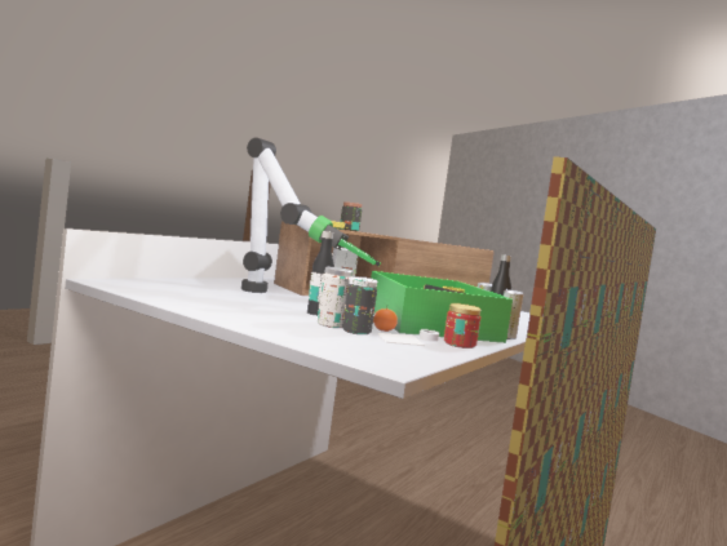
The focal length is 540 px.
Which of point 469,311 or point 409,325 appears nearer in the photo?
point 469,311

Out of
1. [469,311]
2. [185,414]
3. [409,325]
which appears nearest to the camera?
[469,311]

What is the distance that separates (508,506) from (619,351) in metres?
0.94

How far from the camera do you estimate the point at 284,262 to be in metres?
1.97

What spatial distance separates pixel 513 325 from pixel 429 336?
31.0 cm

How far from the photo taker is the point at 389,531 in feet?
6.95

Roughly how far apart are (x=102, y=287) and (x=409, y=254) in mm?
1010

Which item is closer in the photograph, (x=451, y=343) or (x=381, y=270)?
(x=451, y=343)

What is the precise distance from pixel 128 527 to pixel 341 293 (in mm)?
1215

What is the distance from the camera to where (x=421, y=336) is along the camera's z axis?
1.34 meters

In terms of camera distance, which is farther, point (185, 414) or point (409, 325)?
point (185, 414)

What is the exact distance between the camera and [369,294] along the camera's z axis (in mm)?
1285

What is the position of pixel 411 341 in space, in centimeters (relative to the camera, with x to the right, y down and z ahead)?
(11.4, 16.2, 128.4)

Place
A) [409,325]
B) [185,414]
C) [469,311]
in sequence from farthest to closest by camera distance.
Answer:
[185,414] > [409,325] > [469,311]

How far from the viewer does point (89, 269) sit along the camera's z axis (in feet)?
5.22

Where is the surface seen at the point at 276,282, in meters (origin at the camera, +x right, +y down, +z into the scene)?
(-0.322, 0.034, 2.019)

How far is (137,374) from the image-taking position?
178.4 centimetres

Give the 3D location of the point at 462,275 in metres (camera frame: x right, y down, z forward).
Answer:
(0.349, 0.009, 1.887)

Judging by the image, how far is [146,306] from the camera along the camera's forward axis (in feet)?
4.38

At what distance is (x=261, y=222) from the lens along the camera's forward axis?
68.92 inches

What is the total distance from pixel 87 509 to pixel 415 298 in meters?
1.24

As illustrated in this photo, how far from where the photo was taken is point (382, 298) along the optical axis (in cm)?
158.5

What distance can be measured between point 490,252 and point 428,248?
0.731 feet
